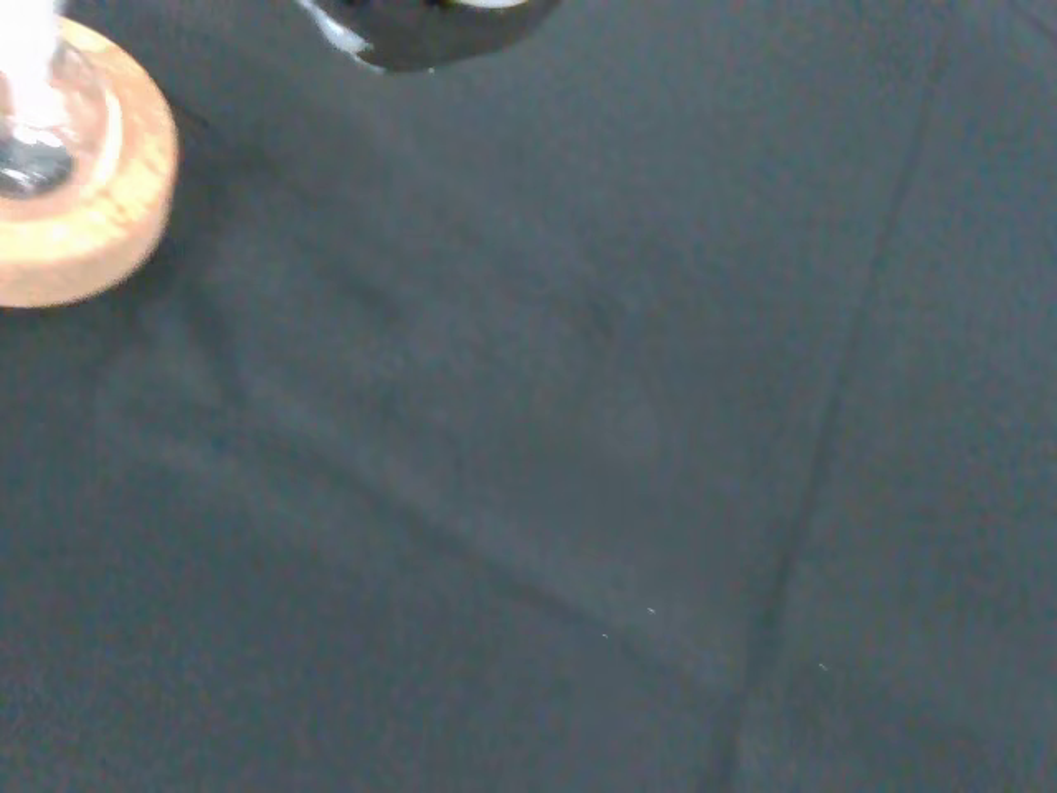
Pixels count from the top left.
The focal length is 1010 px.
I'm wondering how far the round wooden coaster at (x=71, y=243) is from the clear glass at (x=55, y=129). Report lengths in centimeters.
2.9 centimeters
